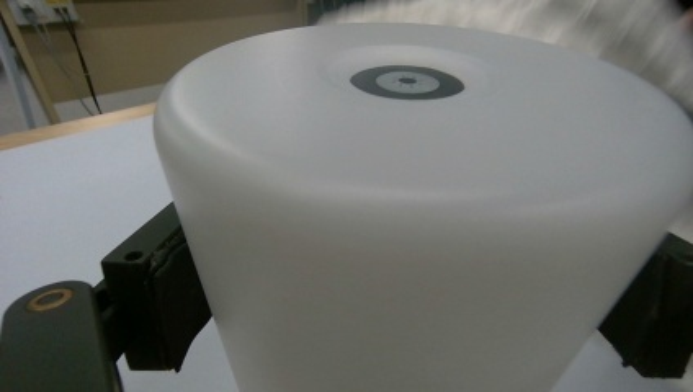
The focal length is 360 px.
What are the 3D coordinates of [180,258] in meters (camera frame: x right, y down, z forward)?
(-0.034, 0.013, 0.072)

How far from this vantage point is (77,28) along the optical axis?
1.23m

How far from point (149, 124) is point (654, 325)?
41.1 cm

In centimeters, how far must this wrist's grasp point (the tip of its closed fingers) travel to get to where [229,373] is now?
10.7

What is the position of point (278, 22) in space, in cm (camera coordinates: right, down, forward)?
(-30.5, -78.1, 158.2)

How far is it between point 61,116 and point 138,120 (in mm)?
1322

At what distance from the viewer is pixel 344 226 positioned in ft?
0.14

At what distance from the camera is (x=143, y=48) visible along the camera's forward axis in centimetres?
135.1

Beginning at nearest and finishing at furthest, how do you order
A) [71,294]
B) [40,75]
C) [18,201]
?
[71,294], [18,201], [40,75]

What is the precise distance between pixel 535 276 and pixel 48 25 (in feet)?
5.43

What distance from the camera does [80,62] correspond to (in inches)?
50.43

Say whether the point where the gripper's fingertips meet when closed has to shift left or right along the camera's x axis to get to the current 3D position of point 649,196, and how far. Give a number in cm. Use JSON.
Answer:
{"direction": "right", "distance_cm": 2.8}

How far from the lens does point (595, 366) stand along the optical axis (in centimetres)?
16.5

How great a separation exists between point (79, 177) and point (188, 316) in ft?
0.91

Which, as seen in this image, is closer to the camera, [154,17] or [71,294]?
[71,294]

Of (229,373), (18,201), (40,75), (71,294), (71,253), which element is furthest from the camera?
(40,75)

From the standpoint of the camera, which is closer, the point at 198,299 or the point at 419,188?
the point at 419,188

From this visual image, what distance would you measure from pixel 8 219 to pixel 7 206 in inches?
0.71

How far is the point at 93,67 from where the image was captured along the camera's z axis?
4.293 feet

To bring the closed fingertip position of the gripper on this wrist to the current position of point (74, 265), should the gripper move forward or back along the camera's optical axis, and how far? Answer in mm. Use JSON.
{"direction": "forward", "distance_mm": 94}

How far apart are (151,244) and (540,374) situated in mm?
76

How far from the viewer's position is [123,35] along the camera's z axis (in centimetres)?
130.1

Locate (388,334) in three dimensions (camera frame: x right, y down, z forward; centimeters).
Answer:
(0.6, 1.9, 4.9)

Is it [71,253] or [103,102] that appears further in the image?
[103,102]

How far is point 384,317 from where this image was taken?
0.05m

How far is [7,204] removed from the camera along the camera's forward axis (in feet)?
0.82

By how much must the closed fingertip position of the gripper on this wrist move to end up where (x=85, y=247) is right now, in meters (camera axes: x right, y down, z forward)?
(-0.173, 0.025, 0.107)
